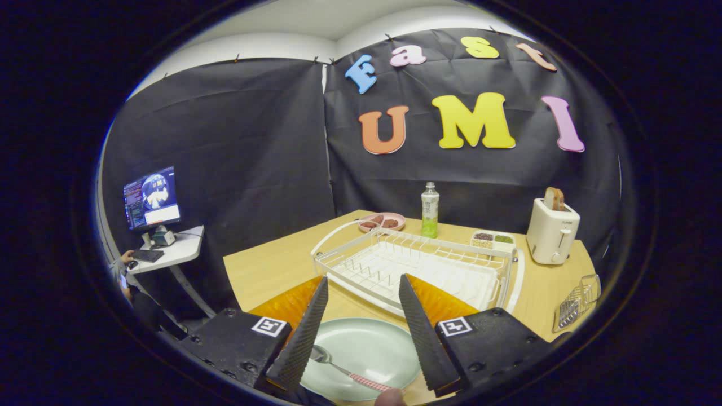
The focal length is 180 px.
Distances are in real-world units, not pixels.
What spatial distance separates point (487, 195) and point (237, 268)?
3.221 feet

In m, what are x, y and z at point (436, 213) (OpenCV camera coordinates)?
(0.243, 0.026, 0.593)

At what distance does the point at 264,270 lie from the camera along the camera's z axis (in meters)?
0.422

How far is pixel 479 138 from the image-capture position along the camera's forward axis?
2.040ft

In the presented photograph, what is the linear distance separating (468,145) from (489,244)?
0.488 metres

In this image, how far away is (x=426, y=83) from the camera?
683 mm

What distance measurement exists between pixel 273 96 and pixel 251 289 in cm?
108.9

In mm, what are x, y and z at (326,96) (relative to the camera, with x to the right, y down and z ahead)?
(-263, -848, 973)

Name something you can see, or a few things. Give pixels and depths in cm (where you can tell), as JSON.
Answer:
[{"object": "monitor", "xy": [151, 197]}, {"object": "pale green plate", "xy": [366, 349]}, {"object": "metal spoon", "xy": [338, 366]}, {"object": "small wire basket", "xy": [578, 302]}, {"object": "green bottle", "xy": [430, 210], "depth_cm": 58.3}, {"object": "white wire dish rack", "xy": [417, 265]}]

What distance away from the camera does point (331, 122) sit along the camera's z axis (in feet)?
3.312

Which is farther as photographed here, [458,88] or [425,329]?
[458,88]

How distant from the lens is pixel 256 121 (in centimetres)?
74.1

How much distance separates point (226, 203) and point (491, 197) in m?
1.248

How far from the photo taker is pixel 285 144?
889 millimetres

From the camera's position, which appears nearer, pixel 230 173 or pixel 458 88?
pixel 458 88

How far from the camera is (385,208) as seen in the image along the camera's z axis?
1.001 metres

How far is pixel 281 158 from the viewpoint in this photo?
89.4 cm

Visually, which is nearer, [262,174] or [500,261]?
[500,261]
